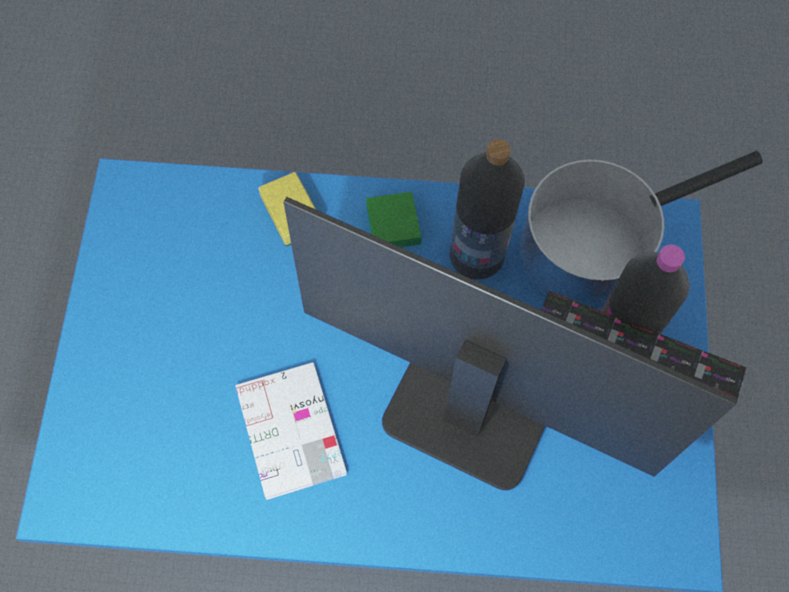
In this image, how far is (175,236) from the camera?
5.101ft

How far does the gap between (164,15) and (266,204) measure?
146.1 cm

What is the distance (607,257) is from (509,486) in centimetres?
40.2

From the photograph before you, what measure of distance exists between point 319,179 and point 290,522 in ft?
1.817

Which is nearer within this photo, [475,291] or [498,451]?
[475,291]

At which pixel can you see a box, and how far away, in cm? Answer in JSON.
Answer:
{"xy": [394, 219], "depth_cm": 154.2}

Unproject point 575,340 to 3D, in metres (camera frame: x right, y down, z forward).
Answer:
(0.194, 0.047, 1.049)

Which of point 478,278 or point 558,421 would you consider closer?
point 558,421

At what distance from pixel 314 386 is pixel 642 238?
56.2 cm

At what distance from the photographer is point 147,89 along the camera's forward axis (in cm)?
268.0

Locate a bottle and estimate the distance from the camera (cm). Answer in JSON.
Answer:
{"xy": [485, 211], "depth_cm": 132.9}

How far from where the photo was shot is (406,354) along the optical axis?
1339mm

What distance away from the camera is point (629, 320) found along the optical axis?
1.309 m

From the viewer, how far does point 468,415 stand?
1356 millimetres

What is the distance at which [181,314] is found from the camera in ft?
4.929

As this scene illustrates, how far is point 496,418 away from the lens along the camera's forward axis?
56.43 inches

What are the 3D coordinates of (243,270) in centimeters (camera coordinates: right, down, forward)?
(-23.5, -4.0, 153.3)

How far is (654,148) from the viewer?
262.7cm

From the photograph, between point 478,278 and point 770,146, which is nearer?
point 478,278
